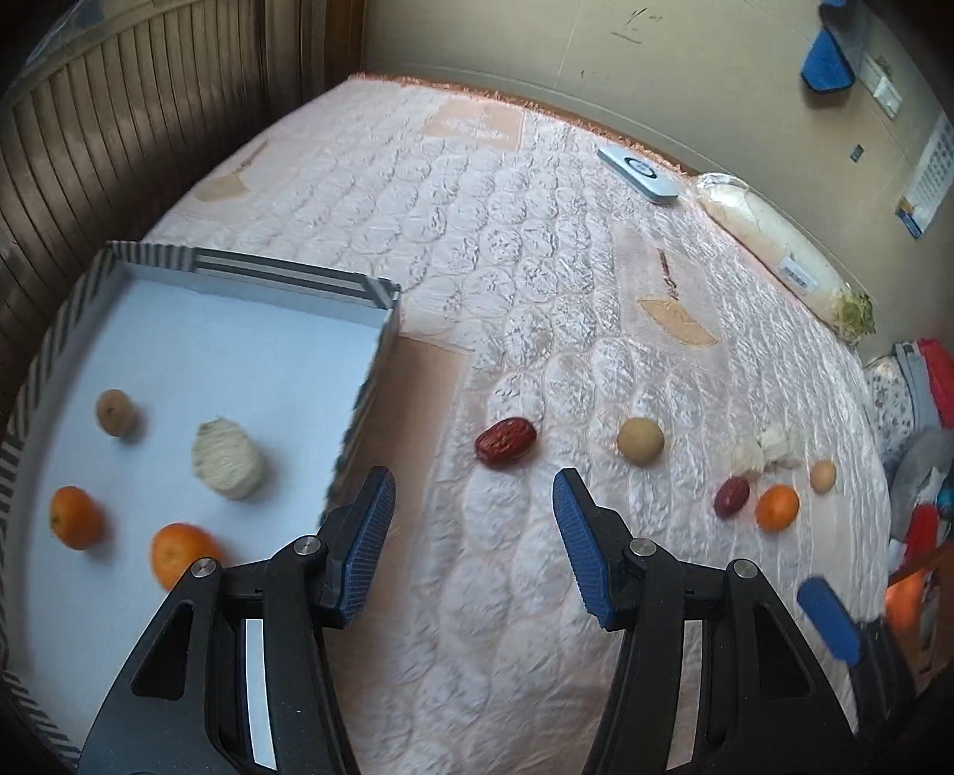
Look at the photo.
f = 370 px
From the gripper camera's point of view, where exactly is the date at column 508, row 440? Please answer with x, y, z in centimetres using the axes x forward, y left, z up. (15.9, -1.6, -2.2)
